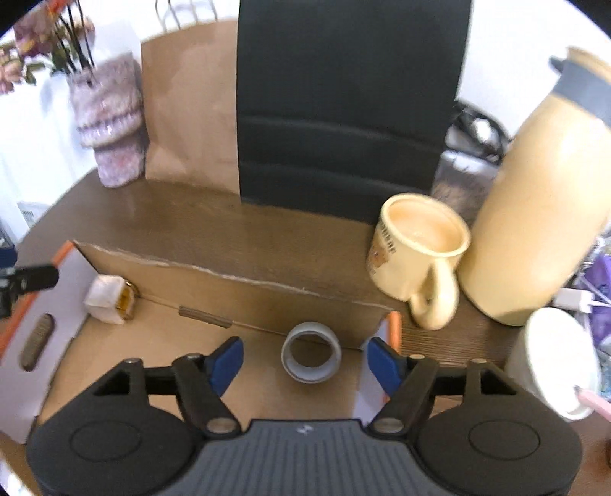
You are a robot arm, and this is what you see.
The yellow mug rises eight centimetres from the table.
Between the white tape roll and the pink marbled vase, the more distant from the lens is the pink marbled vase.
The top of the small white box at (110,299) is four centimetres above the table.
